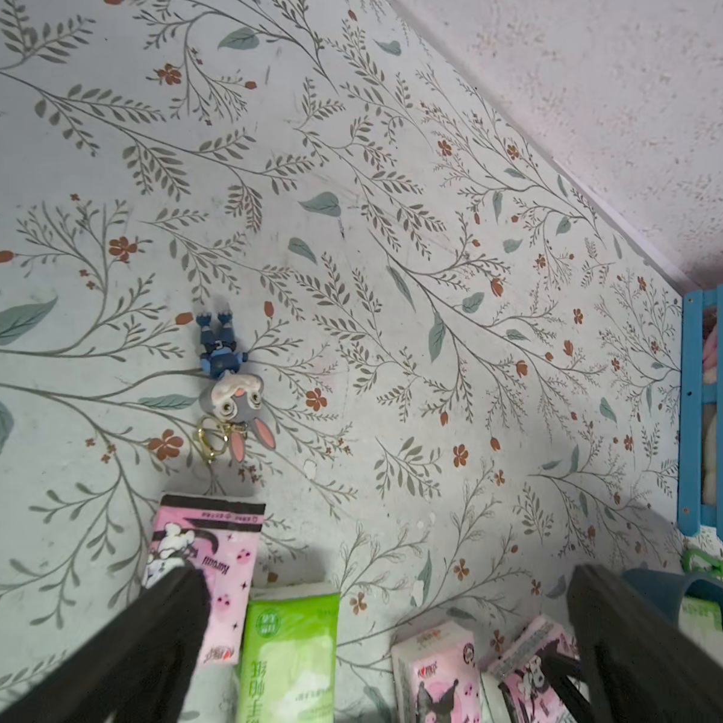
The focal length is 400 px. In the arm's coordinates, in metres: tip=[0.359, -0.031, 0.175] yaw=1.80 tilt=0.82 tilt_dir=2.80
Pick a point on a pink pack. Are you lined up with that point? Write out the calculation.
Pink pack: pixel (208, 531)
Where the gripper would land if lowered straight down: (263, 506)
Error right in the image ≈ -0.027 m
Error up in the image ≈ -0.009 m
Image right, in the arm's axes = (cos(yaw), sin(yaw)) = (cos(1.80), sin(1.80)) = (-0.227, 0.974)
Image up, in the arm's axes = (-sin(yaw), cos(yaw)) = (-0.974, -0.227)
Move = error right × image right + error up × image up = -0.027 × (-0.227, 0.974) + (-0.009) × (-0.974, -0.227) = (0.015, -0.024) m
Goal = tip + move = (0.359, -0.031) + (0.015, -0.024) = (0.374, -0.055) m
Length of the move = √(0.015² + (-0.024)²) = 0.028 m
Lined up (within 0.02 m)? 0.028 ≥ 0.02, so no
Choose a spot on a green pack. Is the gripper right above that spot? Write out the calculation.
Green pack: pixel (292, 616)
Where the gripper would land if lowered straight down: (263, 506)
Error right in the image ≈ 0.019 m
Error up in the image ≈ -0.055 m
Image right, in the arm's axes = (cos(yaw), sin(yaw)) = (cos(1.80), sin(1.80)) = (-0.227, 0.974)
Image up, in the arm's axes = (-sin(yaw), cos(yaw)) = (-0.974, -0.227)
Move = error right × image right + error up × image up = 0.019 × (-0.227, 0.974) + (-0.055) × (-0.974, -0.227) = (0.049, 0.031) m
Goal = tip + move = (0.359, -0.031) + (0.049, 0.031) = (0.408, 0.000) m
Length of the move = √(0.049² + 0.031²) = 0.058 m
Lined up (within 0.02 m)? 0.058 ≥ 0.02, so no
